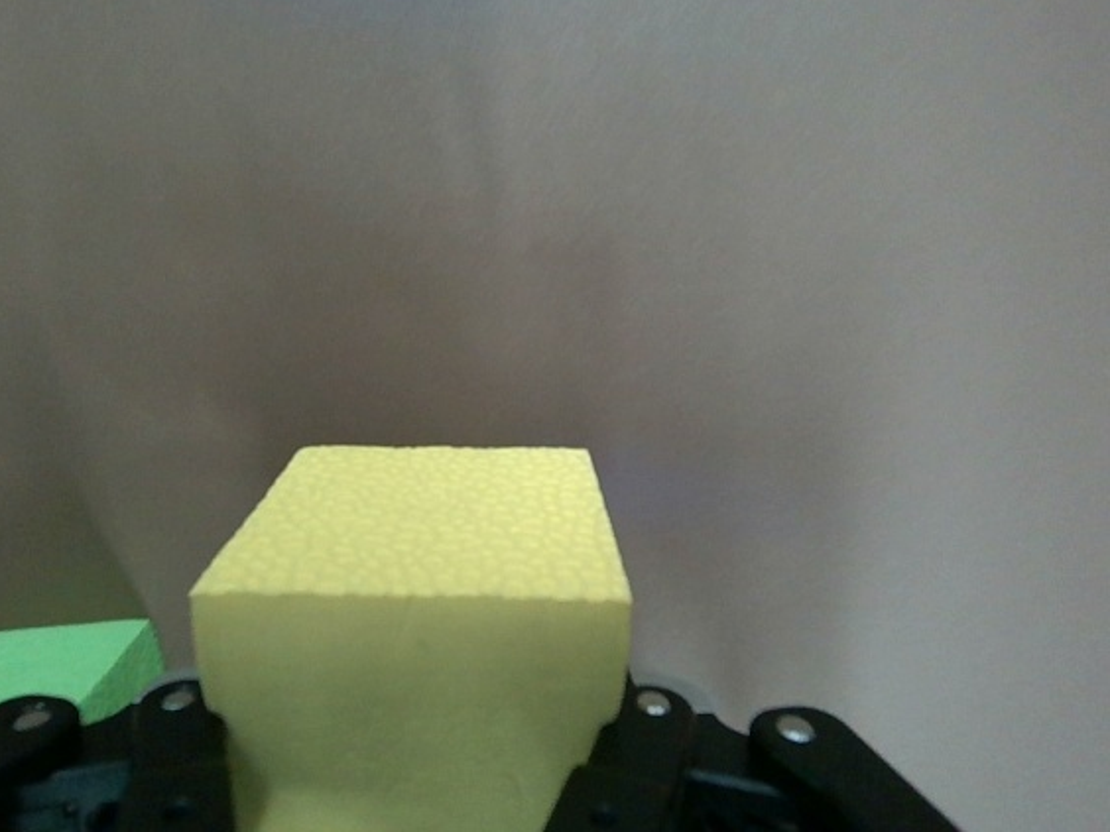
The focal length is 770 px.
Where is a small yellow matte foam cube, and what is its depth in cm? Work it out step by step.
Position in the image: (412, 616)
Opposite edges: (195, 639), (628, 639)
Size in the image = 628 - 195 = 433 px
Real size ≈ 5.8 cm
Distance from the camera = focal length * real size / size in the image = 770 * 5.8 / 433 = 10.3 cm
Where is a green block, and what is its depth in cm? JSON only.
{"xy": [97, 665], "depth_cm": 20.7}
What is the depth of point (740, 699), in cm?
22.8
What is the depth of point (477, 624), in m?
0.100
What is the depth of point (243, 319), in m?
0.206
